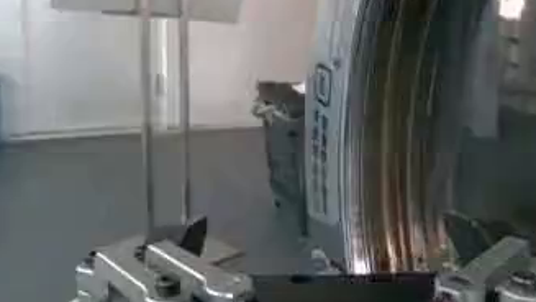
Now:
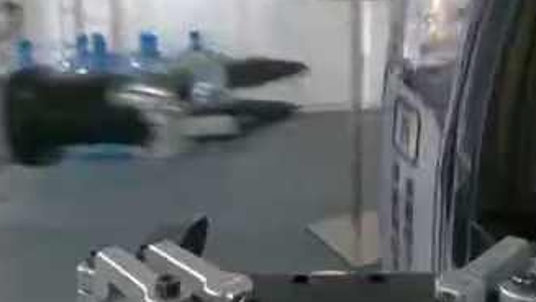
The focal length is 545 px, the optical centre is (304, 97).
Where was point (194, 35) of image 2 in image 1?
out of view
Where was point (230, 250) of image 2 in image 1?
[4, 288]
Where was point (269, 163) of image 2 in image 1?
[55, 191]
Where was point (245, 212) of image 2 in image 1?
[24, 246]
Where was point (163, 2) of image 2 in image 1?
out of view
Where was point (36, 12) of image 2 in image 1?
out of view
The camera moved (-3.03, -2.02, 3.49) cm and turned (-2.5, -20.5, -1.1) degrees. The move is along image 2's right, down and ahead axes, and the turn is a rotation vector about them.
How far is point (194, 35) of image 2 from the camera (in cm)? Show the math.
Match in image 1: out of view, so can't triangulate
Depth ≈ 367.6 cm
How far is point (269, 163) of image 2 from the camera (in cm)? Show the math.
Match in image 1: (55, 191)
Lens distortion: small
Without the rotation = (55, 191) rotated by (2.5, 20.5, 1.1) degrees = (265, 157)
Shift in y = 157 - 163 = -6 px, too small to triangulate
Depth ≈ 249.1 cm
